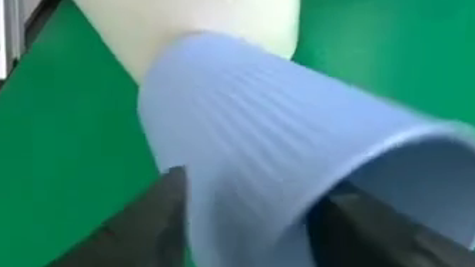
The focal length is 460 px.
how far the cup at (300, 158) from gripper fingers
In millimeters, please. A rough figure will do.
18

